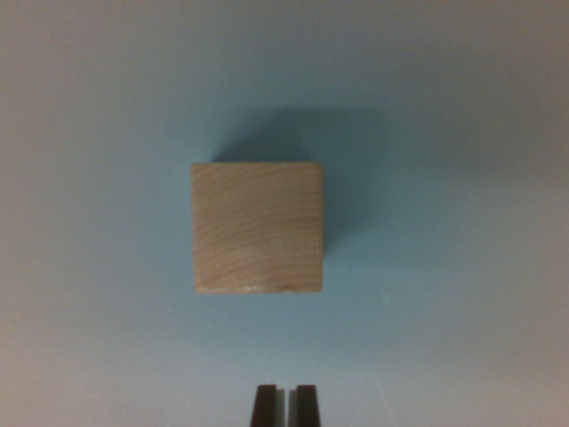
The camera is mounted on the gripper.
[request] Say which is nearer to the lens: the spot at pixel (195, 187) or the spot at pixel (369, 165).
[reply] The spot at pixel (195, 187), by the look of it.
[request] Say which is nearer to the lens: the spot at pixel (438, 383) or the spot at pixel (294, 190).
[reply] The spot at pixel (294, 190), by the look of it.
[request] What depth would a depth sensor at the camera report for the spot at pixel (496, 308), in inches?
[reply] Close to 8.9 inches.
[request] What is the depth value of the spot at pixel (307, 119), in inches?
[reply] 8.5 inches or so.
